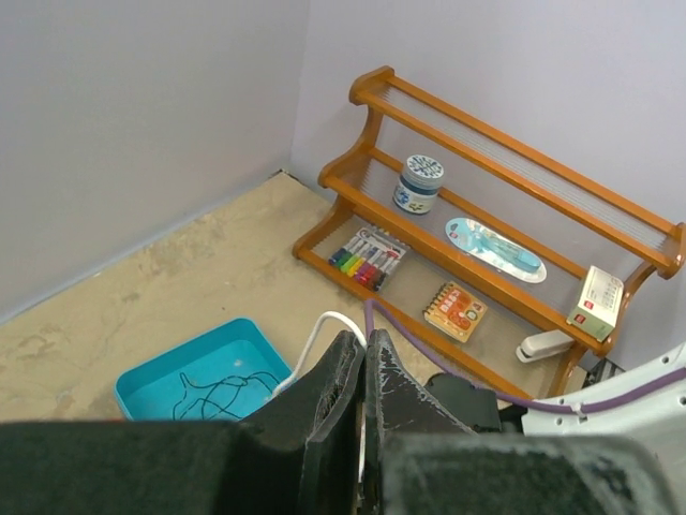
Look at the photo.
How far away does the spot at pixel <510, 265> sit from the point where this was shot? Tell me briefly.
Depth: 668 mm.
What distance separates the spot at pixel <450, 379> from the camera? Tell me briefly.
Depth: 382 mm.
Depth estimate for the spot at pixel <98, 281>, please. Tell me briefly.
722 mm, roughly.
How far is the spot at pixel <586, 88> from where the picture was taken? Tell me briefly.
596 mm.
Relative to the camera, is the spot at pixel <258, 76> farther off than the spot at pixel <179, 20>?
Yes.
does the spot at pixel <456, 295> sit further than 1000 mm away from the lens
No.
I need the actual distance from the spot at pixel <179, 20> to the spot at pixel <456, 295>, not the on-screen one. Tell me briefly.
Estimated: 576 mm.
